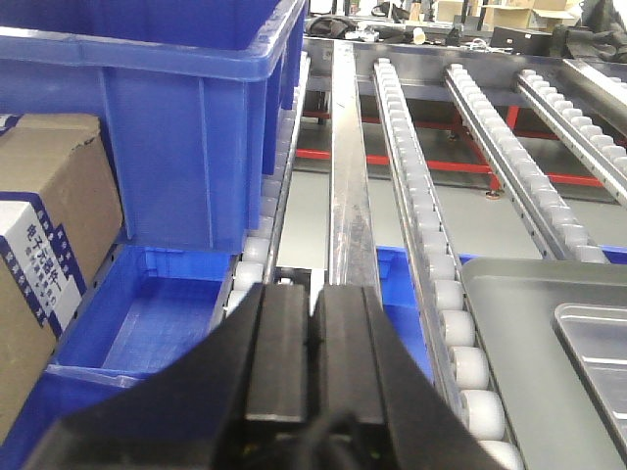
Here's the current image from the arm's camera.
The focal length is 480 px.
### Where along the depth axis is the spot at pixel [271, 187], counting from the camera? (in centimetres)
about 54.6 cm

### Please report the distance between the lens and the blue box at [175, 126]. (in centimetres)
about 33.5 cm

